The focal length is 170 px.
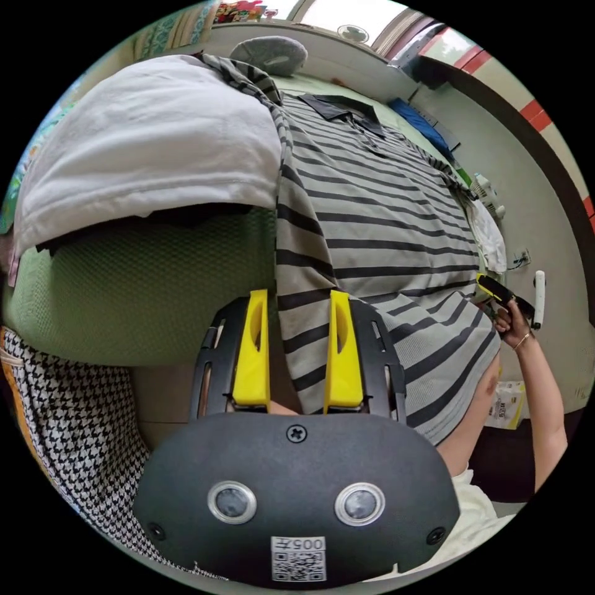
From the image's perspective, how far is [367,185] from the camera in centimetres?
26.3

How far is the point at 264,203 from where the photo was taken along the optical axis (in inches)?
5.44

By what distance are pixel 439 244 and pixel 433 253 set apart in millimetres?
40

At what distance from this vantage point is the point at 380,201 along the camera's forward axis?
0.839 ft

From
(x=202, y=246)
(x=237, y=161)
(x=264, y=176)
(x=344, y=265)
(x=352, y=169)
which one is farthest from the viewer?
(x=352, y=169)

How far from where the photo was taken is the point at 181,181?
9.5cm

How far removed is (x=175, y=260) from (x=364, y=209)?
26.5 cm

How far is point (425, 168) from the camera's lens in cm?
35.3

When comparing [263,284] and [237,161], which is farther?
[263,284]

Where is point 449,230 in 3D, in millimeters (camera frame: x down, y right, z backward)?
(-166, 353, -302)

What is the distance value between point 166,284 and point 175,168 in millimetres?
117

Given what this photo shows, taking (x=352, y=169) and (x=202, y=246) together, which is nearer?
(x=202, y=246)

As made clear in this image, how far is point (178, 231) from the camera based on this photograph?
151mm

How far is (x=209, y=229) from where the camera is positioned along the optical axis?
164mm

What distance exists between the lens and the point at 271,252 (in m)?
0.19

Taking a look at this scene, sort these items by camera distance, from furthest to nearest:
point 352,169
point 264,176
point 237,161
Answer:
1. point 352,169
2. point 264,176
3. point 237,161

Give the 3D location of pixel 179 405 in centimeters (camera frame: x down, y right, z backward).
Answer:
(41.4, -47.7, -50.8)

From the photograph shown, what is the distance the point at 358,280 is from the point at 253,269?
5.14 inches

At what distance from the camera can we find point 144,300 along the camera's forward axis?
0.15 metres

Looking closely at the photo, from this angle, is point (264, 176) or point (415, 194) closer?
point (264, 176)

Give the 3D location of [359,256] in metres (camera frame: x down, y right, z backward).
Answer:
(-0.058, 0.078, -0.220)

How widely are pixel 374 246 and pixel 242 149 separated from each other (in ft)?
0.66

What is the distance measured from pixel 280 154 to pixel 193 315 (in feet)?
0.63
